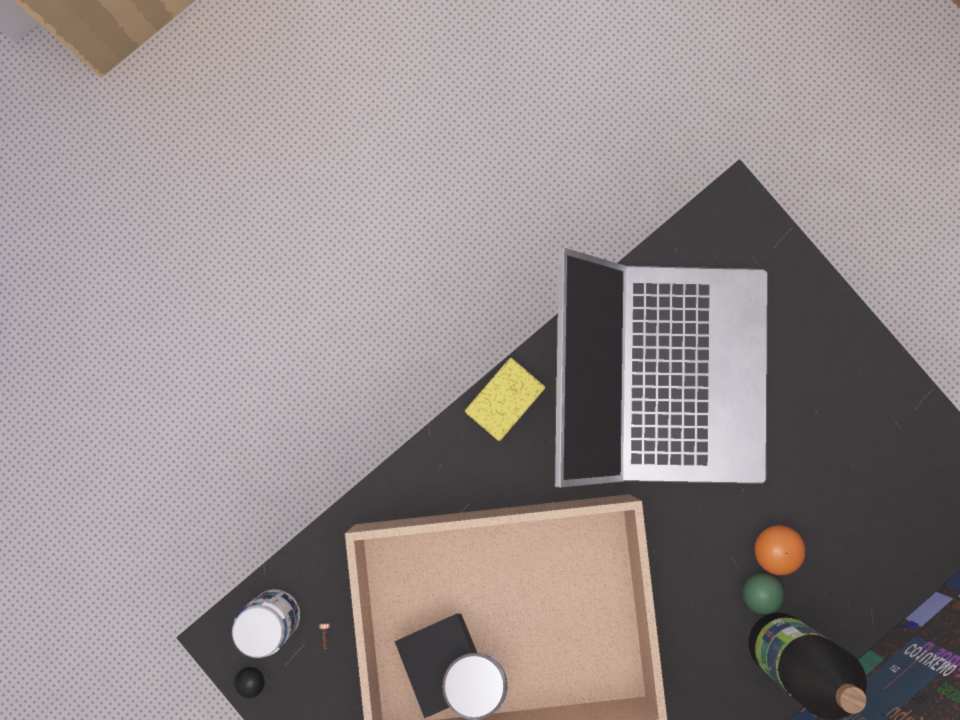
If I'm looking through this camera, how far away is the laptop at pixel <660, 373>?
(A) 6.6 meters (B) 0.8 meters (C) 3.2 meters (D) 1.6 meters
-> D
How much distance lies between the ball at pixel <763, 593> and the jar at pixel <266, 623>, point to point?
(A) 0.4 meters (B) 0.1 meters (C) 0.2 meters (D) 0.7 meters
-> D
How far does the camera sit from the jar at pixel <266, 623>?
(A) 1.4 meters (B) 2.1 meters
-> A
